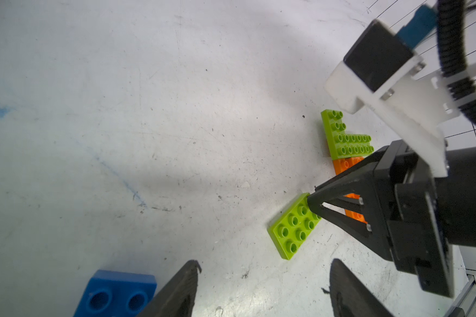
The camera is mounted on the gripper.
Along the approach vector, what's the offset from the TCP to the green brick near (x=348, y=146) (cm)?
16.8 cm in the pointing direction.
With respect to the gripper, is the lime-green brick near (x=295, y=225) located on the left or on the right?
For the lime-green brick near (x=295, y=225), it's right.
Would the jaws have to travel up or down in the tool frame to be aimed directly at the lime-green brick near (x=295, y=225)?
It's down in the gripper's frame.
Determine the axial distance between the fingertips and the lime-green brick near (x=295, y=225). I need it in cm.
Around 7.0 cm forward.
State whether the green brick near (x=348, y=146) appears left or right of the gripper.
Right for the green brick near (x=348, y=146).
